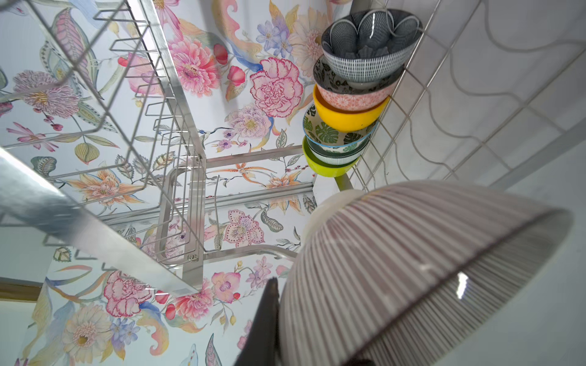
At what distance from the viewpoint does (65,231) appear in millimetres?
117

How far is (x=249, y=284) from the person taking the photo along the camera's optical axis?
70.5 centimetres

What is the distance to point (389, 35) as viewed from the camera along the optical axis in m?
0.27

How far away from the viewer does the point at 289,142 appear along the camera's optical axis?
26.21 inches

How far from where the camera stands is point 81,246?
0.424ft

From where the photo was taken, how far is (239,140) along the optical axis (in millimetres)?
617

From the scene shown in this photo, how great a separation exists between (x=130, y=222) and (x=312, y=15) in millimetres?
875

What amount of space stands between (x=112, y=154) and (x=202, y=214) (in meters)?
0.39

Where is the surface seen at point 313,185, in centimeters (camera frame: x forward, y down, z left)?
(88.7, 4.8, -12.2)

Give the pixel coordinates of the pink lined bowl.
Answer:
(412, 269)

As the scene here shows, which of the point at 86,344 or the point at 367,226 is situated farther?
the point at 86,344

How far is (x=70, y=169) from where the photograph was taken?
0.56 m

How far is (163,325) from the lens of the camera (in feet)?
2.06

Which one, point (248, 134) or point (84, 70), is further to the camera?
point (248, 134)

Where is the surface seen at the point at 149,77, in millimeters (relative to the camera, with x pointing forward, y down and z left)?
(427, -188, 283)

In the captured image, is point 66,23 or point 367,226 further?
point 66,23

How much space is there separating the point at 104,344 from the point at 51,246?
385 mm

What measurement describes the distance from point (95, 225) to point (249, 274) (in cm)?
67.5
